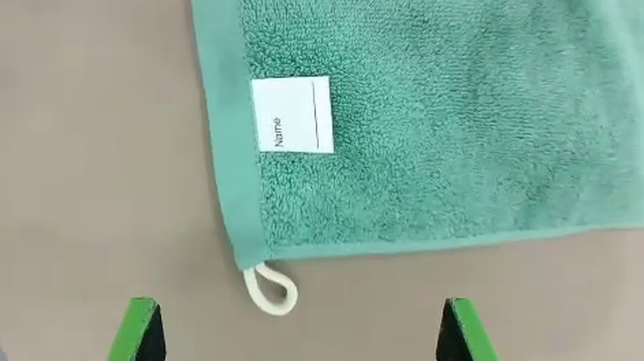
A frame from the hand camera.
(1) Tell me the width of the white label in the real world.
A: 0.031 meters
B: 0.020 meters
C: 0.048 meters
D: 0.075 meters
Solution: A
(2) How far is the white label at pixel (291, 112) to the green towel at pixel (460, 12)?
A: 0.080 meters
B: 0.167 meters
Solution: A
